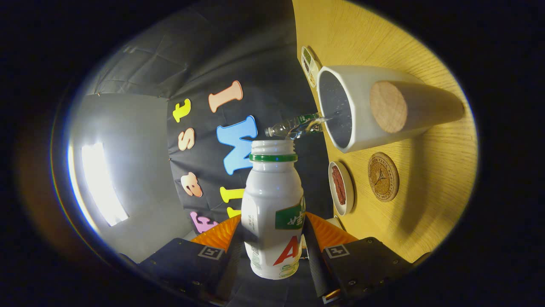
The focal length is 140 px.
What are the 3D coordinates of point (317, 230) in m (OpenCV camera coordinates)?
(0.033, 0.066, 0.095)

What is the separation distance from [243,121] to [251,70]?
412 mm

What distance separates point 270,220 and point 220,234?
43mm

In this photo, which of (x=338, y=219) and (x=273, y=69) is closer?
(x=338, y=219)

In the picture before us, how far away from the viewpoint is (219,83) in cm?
77.7

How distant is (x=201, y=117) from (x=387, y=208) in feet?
3.588

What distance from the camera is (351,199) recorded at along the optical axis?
12.33 inches

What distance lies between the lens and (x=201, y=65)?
69.5 cm

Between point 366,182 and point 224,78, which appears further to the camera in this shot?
point 224,78

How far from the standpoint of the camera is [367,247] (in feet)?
0.177

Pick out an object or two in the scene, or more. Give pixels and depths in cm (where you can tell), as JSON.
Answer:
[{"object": "white juice bottle", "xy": [272, 212], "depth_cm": 9.3}, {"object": "clear plastic bottle", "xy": [292, 124]}, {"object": "small white dish", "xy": [340, 189]}, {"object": "white cup", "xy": [374, 124]}, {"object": "round cork coaster", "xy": [383, 177], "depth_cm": 16.8}, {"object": "wooden table", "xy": [426, 205]}]

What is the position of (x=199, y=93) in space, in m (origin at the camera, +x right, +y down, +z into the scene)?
(-0.584, -0.567, 0.823)

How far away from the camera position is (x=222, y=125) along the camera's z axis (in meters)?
0.828

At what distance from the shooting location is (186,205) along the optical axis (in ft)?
3.238

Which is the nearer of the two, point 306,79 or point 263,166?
point 263,166

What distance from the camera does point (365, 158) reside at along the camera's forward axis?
25.0cm

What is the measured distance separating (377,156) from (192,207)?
4.190ft

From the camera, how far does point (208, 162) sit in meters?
0.883
